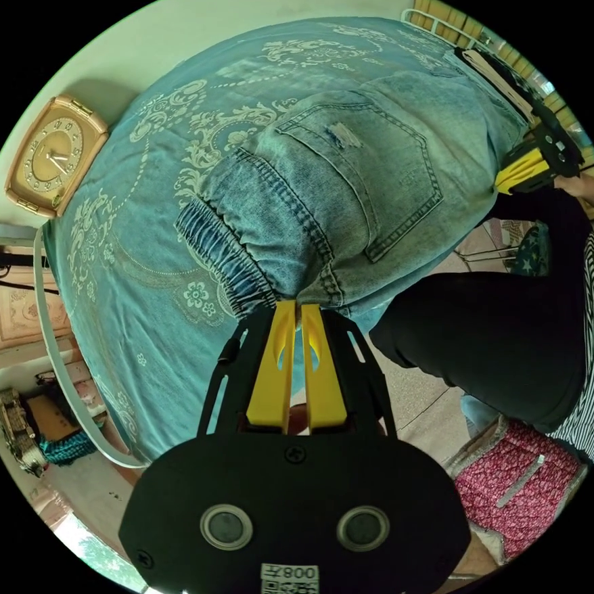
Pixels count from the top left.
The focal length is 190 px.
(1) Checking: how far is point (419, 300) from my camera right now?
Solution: 24.3 cm
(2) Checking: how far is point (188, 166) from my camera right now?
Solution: 27.2 cm
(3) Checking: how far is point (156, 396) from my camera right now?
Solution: 27.8 cm
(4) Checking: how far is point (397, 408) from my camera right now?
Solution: 89.5 cm
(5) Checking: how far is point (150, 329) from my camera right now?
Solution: 27.8 cm
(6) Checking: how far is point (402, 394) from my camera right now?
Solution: 89.2 cm
